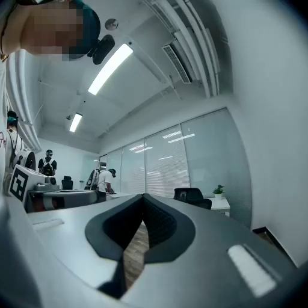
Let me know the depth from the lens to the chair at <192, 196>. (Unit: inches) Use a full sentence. The chair at <192, 196> sits 36.7 inches from the camera.
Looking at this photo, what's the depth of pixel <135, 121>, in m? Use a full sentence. From where the picture was taken, pixel <135, 121> is about 3.160 meters away.
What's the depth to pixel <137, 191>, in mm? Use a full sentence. Pixel <137, 191> has a depth from the camera of 2471 millimeters.
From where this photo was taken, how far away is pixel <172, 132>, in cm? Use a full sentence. In this image, the depth of pixel <172, 132> is roughly 222.5 centimeters.
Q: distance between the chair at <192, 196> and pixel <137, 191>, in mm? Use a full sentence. In the real scene, the chair at <192, 196> and pixel <137, 191> are separated by 1877 millimeters, point to point.
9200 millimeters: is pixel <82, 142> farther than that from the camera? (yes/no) No
